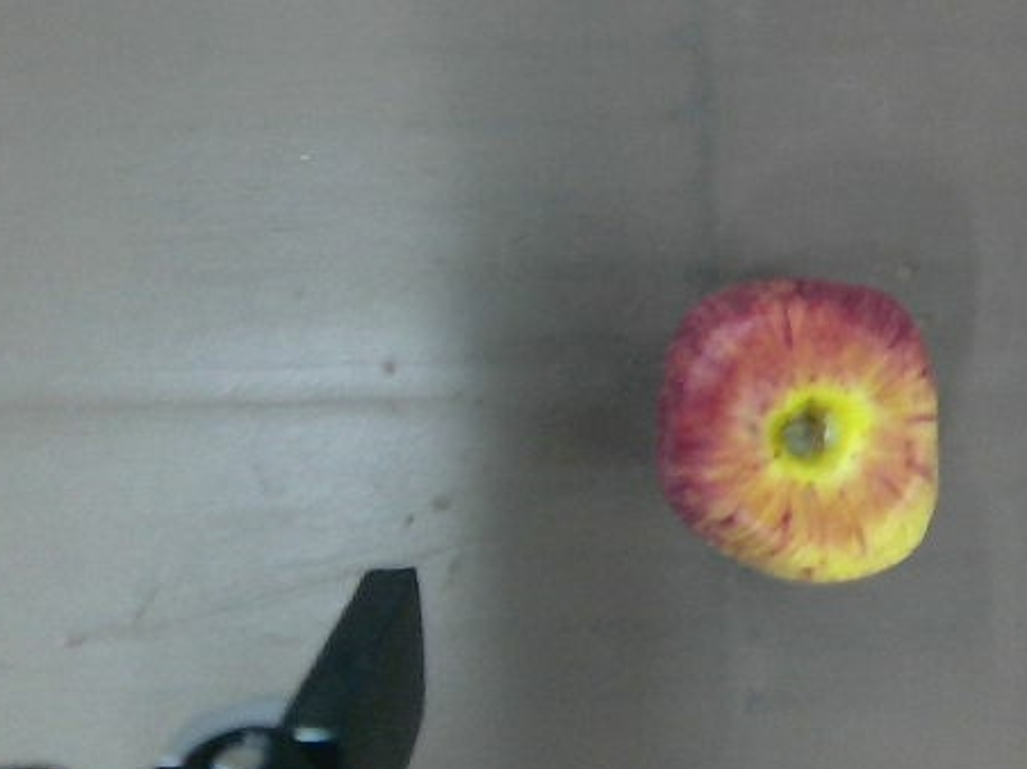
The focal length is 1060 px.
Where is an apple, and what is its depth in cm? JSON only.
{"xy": [798, 401], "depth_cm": 22.6}
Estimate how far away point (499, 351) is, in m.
0.28
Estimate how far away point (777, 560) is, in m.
0.22
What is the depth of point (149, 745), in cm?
29.3
